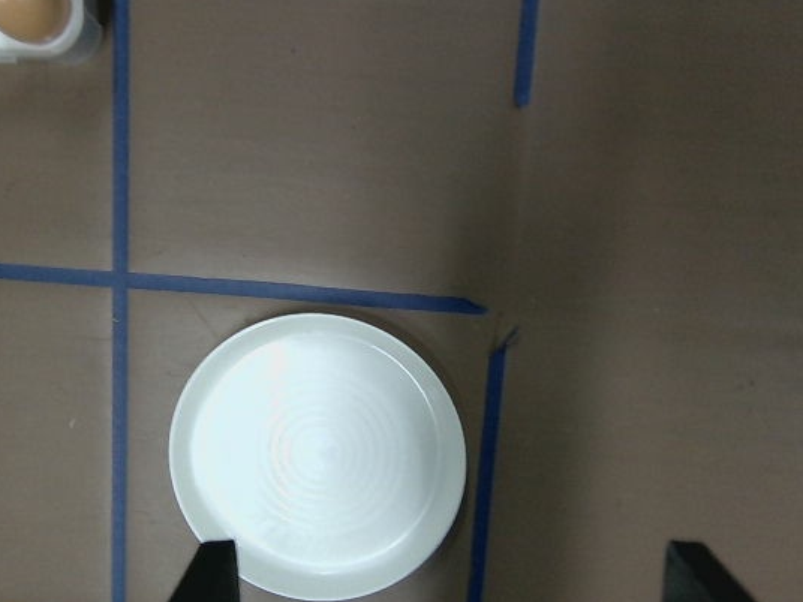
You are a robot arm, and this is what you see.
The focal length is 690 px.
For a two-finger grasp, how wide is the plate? The plate measures 18.4 centimeters across.
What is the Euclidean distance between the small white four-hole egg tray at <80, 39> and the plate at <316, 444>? The small white four-hole egg tray at <80, 39> and the plate at <316, 444> sit about 27.2 centimeters from each other.
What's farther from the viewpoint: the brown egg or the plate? In terms of distance to the camera, between the brown egg and the plate the larger belongs to the plate.
